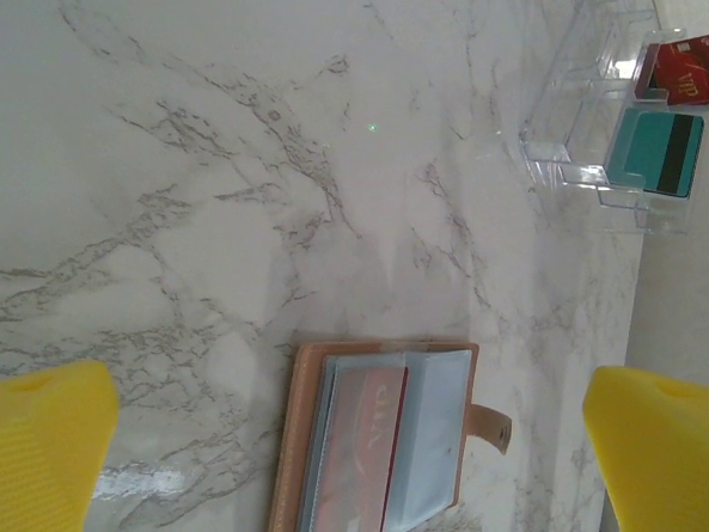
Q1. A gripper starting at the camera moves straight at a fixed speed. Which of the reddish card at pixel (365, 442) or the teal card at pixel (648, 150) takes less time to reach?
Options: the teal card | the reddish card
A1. the reddish card

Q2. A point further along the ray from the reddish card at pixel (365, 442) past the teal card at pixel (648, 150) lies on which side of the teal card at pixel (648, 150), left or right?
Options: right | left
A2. right

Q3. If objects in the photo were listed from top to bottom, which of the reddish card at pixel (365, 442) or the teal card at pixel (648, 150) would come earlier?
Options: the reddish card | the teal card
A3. the teal card

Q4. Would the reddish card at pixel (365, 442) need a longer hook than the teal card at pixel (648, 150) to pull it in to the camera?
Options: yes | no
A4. no

